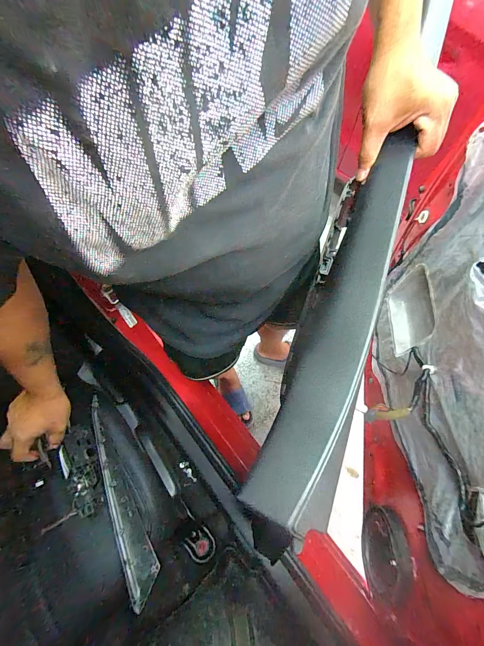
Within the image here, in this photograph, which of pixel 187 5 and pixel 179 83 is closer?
pixel 187 5

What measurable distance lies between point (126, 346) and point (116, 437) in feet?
0.884

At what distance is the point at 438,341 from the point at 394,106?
45.5 centimetres

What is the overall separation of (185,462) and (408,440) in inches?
23.24

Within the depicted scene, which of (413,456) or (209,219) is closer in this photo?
(209,219)

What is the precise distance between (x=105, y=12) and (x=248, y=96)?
9.3cm

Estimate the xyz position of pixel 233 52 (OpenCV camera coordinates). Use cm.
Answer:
(-0.5, -17.4, 18.5)

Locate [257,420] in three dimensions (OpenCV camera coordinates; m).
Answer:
(0.066, 0.407, 1.197)

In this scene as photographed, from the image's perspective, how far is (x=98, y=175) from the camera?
0.198 metres

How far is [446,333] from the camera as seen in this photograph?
1.857 ft

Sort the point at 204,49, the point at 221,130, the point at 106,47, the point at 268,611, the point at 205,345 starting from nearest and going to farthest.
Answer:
the point at 106,47 → the point at 204,49 → the point at 221,130 → the point at 205,345 → the point at 268,611

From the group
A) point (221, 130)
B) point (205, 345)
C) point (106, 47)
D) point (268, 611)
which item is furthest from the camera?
point (268, 611)

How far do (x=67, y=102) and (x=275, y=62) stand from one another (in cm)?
13.6

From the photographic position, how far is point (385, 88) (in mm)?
319

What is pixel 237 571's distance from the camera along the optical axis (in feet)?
2.395

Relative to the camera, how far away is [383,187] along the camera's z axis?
1.098 ft

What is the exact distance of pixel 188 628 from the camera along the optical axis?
0.704 meters

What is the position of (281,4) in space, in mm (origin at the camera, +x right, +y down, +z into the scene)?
(24, -195, 176)

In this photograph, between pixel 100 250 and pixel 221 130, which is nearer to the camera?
pixel 221 130

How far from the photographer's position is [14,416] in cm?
50.2

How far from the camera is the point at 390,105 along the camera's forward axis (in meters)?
0.322

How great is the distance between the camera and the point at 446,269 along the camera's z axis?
0.603m

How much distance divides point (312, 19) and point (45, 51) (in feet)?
0.533
